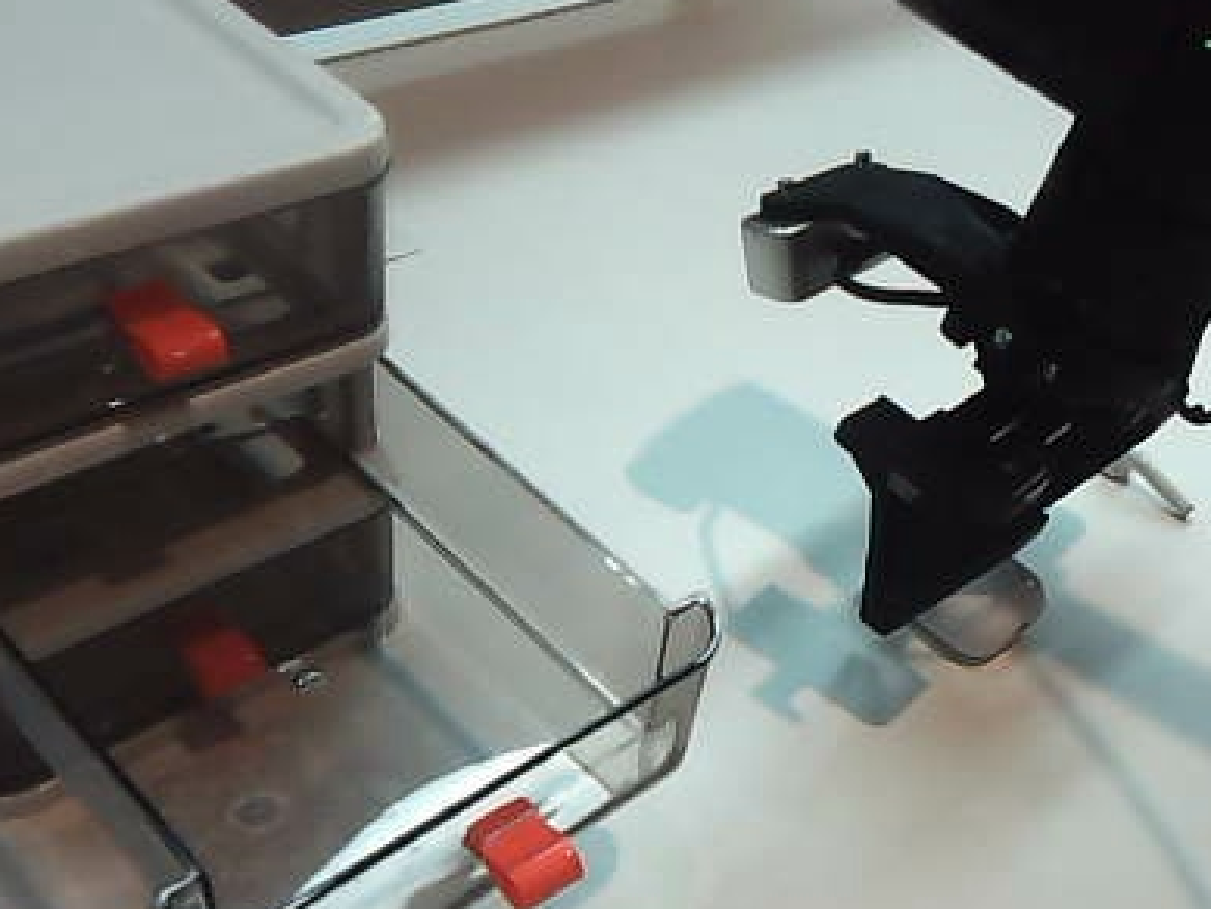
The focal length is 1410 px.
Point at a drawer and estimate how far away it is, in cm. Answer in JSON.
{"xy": [343, 701], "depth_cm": 40.5}
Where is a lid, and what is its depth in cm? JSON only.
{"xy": [10, 94], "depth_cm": 30.4}
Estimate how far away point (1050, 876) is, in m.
0.406
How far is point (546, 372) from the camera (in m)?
0.533
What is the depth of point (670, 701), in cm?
31.4
